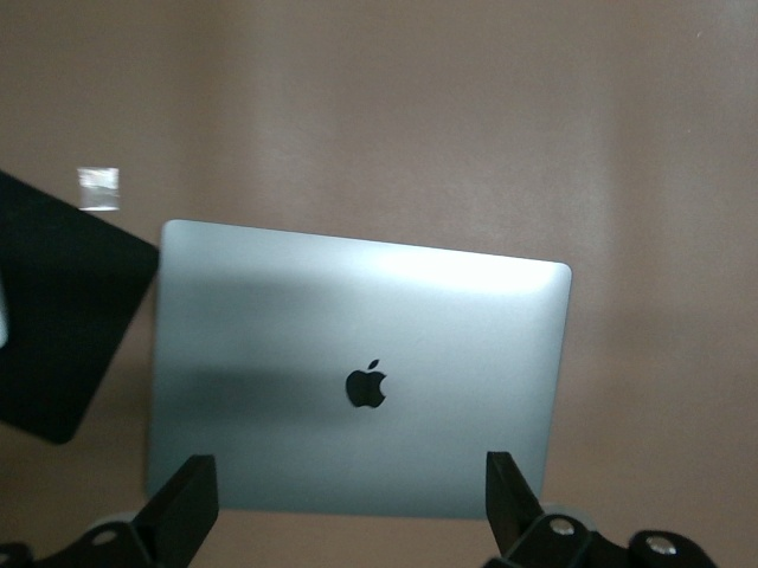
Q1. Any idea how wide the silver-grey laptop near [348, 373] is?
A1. About 20.9 centimeters.

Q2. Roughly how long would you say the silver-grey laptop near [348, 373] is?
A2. About 30.3 centimeters.

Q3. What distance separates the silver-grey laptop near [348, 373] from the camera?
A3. About 34.3 centimeters.

